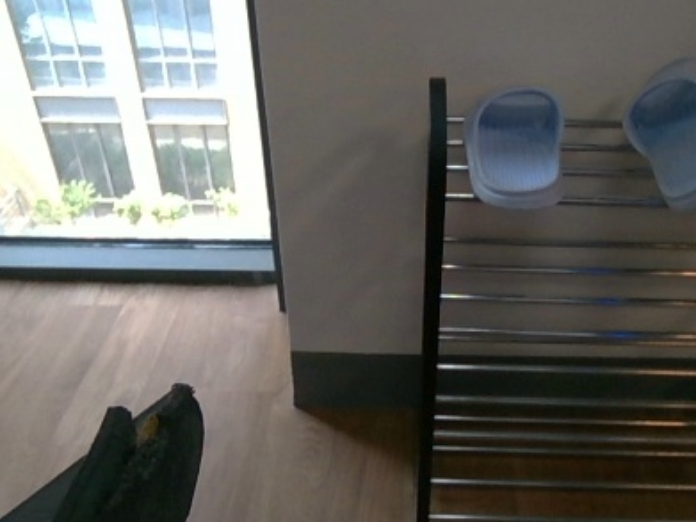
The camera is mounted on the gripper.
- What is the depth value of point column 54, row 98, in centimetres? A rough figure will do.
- Approximately 143 centimetres.
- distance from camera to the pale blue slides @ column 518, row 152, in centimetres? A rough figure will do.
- That's 67 centimetres.
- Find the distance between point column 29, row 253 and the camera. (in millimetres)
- Looks like 1543 millimetres.
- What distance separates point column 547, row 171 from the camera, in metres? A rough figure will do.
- Roughly 0.65 metres from the viewpoint.
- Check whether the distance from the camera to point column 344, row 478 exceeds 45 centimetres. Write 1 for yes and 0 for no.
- 1
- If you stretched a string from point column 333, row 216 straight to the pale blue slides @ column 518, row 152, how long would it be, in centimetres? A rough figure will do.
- They're about 28 centimetres apart.
